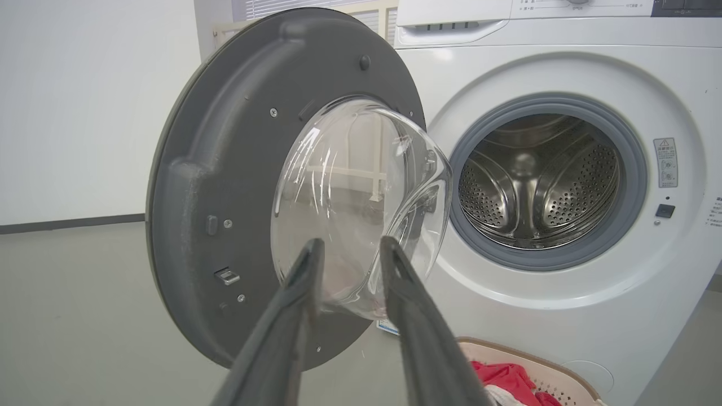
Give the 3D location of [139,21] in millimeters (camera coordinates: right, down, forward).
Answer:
(-1099, -972, 1268)

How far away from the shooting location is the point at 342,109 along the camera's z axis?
1.010ft

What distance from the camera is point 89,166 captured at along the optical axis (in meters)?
1.40

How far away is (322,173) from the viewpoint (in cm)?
29.5

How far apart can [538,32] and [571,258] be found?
409 mm

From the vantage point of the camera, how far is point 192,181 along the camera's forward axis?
0.20m

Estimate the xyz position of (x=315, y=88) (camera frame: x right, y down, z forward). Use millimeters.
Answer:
(-48, -131, 275)

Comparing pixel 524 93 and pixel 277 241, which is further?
pixel 524 93

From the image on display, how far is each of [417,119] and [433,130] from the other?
103mm

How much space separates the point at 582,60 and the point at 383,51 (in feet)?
1.10

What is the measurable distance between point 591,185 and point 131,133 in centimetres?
199.9

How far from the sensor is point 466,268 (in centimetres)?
62.4

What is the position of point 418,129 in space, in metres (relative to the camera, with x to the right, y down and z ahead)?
(0.076, -0.122, 0.377)

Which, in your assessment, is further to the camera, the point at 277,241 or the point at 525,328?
the point at 525,328

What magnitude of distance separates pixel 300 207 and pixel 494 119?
41.6 cm

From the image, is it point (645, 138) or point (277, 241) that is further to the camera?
point (645, 138)

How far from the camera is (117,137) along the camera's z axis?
139.2cm

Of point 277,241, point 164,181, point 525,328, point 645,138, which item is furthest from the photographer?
point 525,328

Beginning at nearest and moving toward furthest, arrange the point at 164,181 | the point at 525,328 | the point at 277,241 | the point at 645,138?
the point at 164,181 → the point at 277,241 → the point at 645,138 → the point at 525,328

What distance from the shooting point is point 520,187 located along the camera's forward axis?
0.84 m

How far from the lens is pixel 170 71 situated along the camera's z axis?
53.42 inches

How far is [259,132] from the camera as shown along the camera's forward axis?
23.8cm

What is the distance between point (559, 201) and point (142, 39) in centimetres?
194.1
